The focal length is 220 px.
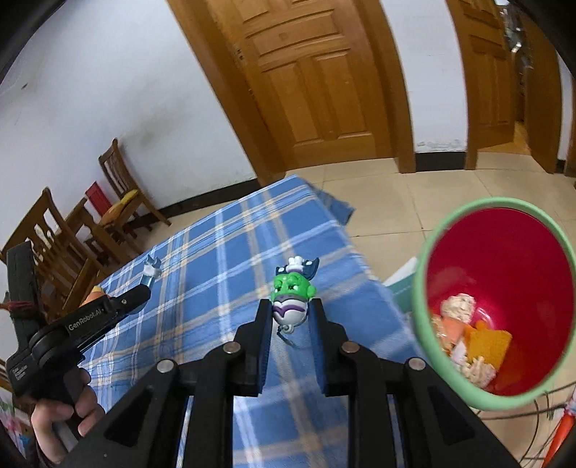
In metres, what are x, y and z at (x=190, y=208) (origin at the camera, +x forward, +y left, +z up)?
(1.752, 0.819, 0.224)

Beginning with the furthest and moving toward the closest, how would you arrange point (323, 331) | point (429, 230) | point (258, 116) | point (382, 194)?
point (258, 116) > point (382, 194) > point (429, 230) > point (323, 331)

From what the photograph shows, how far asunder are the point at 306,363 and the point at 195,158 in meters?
1.527

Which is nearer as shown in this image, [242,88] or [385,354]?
[385,354]

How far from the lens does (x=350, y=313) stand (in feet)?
0.557

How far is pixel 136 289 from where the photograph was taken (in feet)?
0.576

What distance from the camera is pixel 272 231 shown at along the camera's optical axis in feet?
0.929

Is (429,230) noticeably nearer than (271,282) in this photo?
No

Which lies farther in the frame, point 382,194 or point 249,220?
point 382,194

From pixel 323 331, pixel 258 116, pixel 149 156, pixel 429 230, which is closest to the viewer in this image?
pixel 323 331

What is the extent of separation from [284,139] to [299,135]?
0.108m

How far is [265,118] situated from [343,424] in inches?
60.69

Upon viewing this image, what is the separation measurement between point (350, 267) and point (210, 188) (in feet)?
5.101

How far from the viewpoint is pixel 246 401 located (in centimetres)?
14.0

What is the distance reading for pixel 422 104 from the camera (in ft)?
2.761

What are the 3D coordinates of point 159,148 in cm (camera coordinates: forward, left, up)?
(134.0, 93.3, 64.2)

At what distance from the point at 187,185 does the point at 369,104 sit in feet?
4.602

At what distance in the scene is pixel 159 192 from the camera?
5.473 ft

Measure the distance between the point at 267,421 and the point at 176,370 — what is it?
117 mm

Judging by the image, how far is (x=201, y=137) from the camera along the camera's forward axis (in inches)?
49.47

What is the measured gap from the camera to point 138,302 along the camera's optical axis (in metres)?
0.171

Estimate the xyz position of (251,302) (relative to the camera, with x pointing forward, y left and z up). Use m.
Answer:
(0.214, 0.036, -0.068)

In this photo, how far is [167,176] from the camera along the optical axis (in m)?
1.525
